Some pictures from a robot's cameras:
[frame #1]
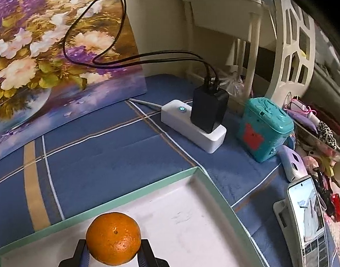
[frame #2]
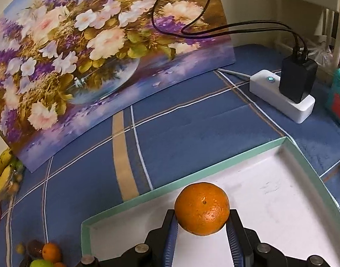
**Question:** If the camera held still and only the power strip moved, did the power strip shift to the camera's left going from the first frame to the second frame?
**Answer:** no

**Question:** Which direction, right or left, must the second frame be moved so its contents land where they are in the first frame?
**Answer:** left

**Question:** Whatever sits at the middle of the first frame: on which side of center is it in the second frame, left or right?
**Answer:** right

